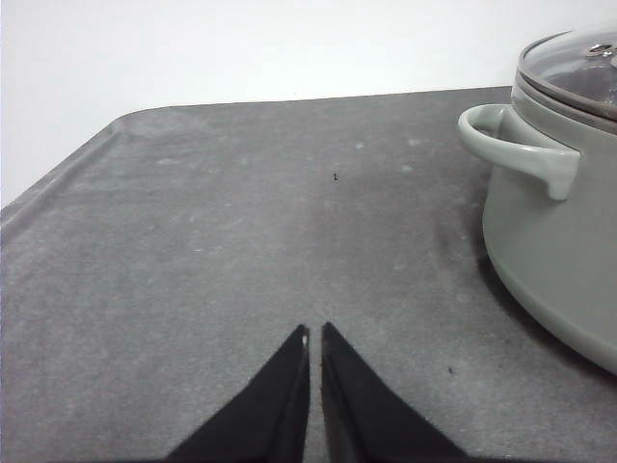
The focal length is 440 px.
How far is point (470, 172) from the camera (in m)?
0.464
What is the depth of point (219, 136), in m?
0.612
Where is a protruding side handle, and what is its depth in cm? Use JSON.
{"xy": [547, 159], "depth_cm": 20.1}
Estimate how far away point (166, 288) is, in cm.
33.5
